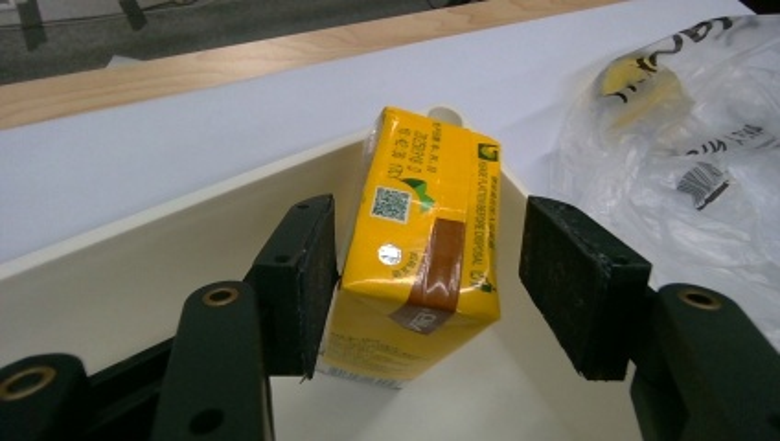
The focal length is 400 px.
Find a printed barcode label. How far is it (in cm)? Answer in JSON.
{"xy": [703, 182], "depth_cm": 27.3}
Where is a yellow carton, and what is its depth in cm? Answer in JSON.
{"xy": [414, 305], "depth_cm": 9.7}
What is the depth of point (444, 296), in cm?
9.8
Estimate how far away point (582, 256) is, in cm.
7.7
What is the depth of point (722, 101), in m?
0.34
